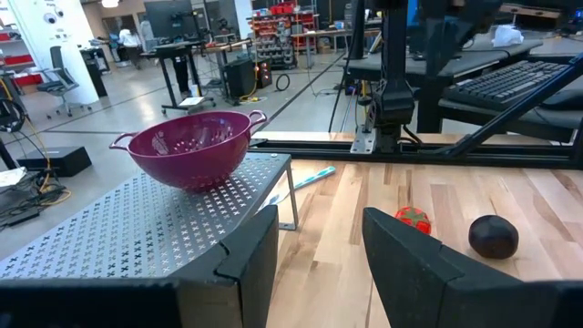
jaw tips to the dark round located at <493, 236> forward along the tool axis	22.9 cm
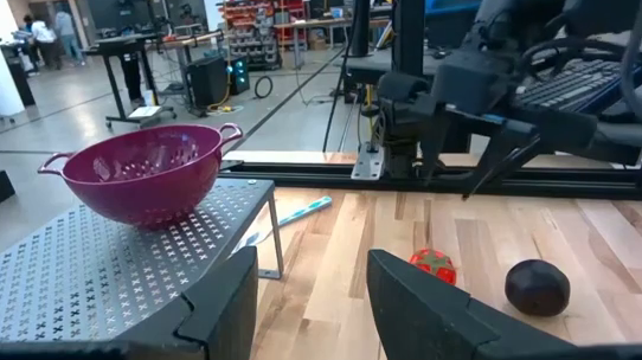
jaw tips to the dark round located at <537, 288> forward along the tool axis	22.9 cm
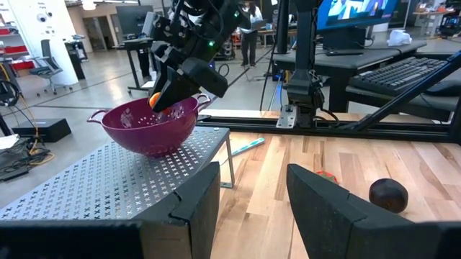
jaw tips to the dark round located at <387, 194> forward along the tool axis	22.6 cm
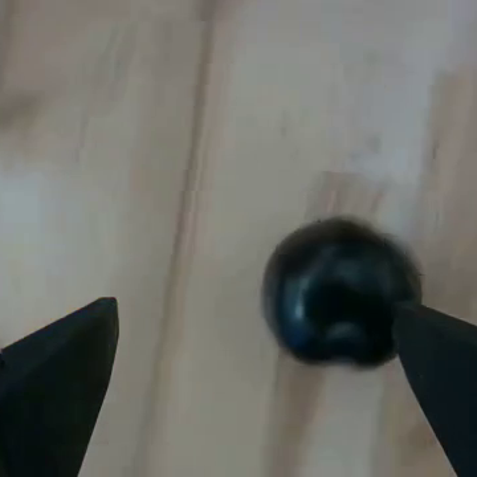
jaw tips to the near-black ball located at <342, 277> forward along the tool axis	3.6 cm
